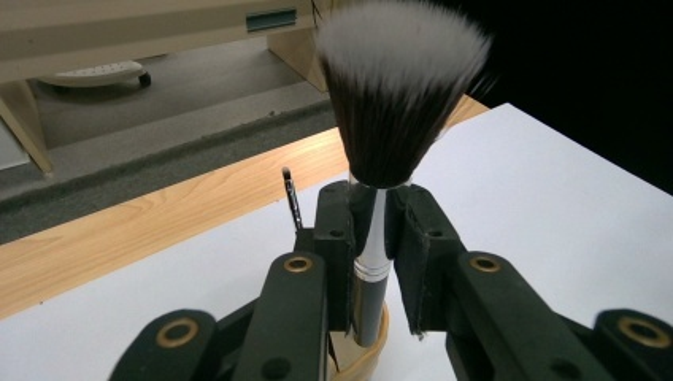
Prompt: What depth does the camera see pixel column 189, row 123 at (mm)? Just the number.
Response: 1451

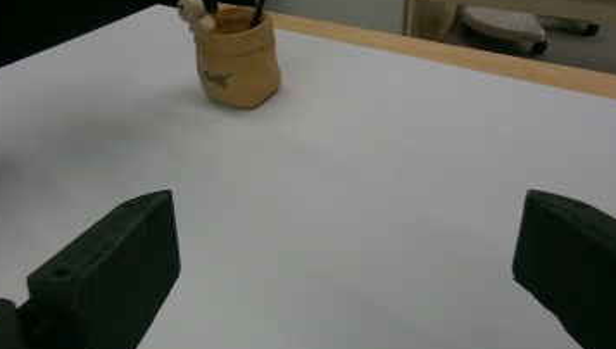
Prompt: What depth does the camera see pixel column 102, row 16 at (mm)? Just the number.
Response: 1100

